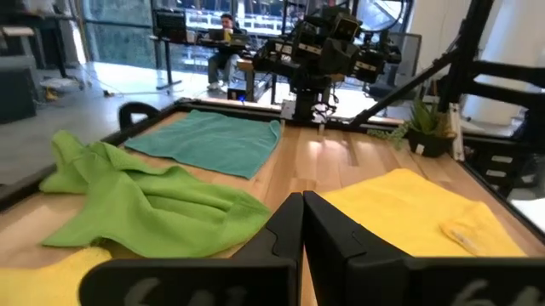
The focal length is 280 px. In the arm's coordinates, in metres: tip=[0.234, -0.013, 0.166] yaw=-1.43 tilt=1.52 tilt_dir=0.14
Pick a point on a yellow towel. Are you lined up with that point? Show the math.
Yellow towel: pixel (434, 223)
Going straight down, the gripper lands: below the image
Gap right in the image ≈ 0.238 m
Gap up in the image ≈ 0.234 m
Image right, in the arm's axes = (cos(yaw), sin(yaw)) = (cos(-1.43), sin(-1.43)) = (0.140, -0.990)
Image up, in the arm's axes = (-sin(yaw), cos(yaw)) = (0.990, 0.140)
Move = gap right · image right + gap up · image up = 0.238 · (0.140, -0.990) + 0.234 · (0.990, 0.140) = (0.265, -0.203) m
New position = tip + move = (0.234, -0.013) + (0.265, -0.203) = (0.499, -0.216) m
Distance to move = √(0.265² + (-0.203)²) = 0.334 m
Lined up (within 0.02 m)? 0.334 ≥ 0.02, so no
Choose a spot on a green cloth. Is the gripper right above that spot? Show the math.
Green cloth: pixel (173, 216)
Going straight down, the gripper lands: below the image
Gap right in the image ≈ -0.121 m
Gap up in the image ≈ 0.189 m
Image right, in the arm's axes = (cos(yaw), sin(yaw)) = (cos(-1.43), sin(-1.43)) = (0.140, -0.990)
Image up, in the arm's axes = (-sin(yaw), cos(yaw)) = (0.990, 0.140)
Move = gap right · image right + gap up · image up = -0.121 · (0.140, -0.990) + 0.189 · (0.990, 0.140) = (0.170, 0.146) m
New position = tip + move = (0.234, -0.013) + (0.170, 0.146) = (0.404, 0.133) m
Distance to move = √(0.170² + 0.146²) = 0.224 m
Lined up (within 0.02 m)? 0.224 ≥ 0.02, so no
